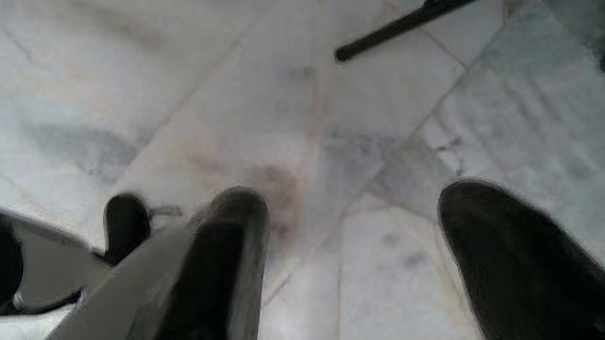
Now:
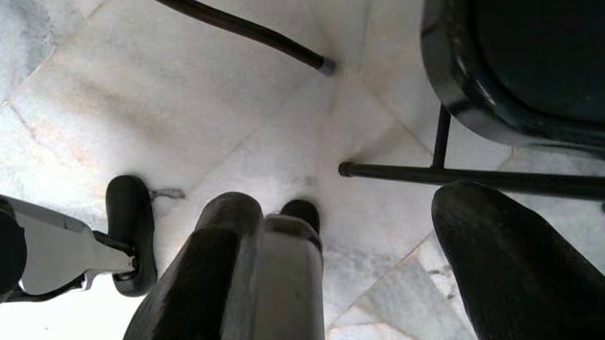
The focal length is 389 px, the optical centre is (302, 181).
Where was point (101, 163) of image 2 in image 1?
[98, 78]
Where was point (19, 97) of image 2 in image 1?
[11, 21]
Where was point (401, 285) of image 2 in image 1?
[409, 166]
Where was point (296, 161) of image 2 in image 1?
[292, 53]
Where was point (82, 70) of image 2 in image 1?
out of view
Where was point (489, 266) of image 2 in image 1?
on the gripper
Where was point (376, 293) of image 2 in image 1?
[385, 176]
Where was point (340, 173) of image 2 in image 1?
[337, 59]
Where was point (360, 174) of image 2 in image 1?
[355, 50]
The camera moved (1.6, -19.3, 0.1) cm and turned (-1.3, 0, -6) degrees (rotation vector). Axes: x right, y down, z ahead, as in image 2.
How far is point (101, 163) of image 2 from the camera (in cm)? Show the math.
Match in image 1: (98, 78)
Lens distortion: small
Without the rotation = (98, 78) rotated by (1.3, 0, 6) degrees = (109, 48)
Disparity in y = 48 - 163 = -115 px
Pixels from centre = 48 - 181 = -133 px
Depth = (focal length * move down - pixels from centre * move ahead) / disparity = (389 * (-19.3) - (-133) * 0.1) / (-115) = (-7507.7 - (-13.3)) / (-115) = -7494.4 / (-115) = 65.2 cm
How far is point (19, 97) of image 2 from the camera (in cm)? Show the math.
Match in image 1: (11, 21)
Lens distortion: small
Without the rotation = (11, 21) rotated by (1.3, 0, 6) degrees = (27, -19)
Disparity in y = -19 - 97 = -116 px
Pixels from centre = -19 - 181 = -200 px
Depth = (focal length * move down - pixels from centre * move ahead) / disparity = (389 * (-19.3) - (-200) * 0.1) / (-116) = (-7507.7 - (-20)) / (-116) = -7487.7 / (-116) = 64.5 cm
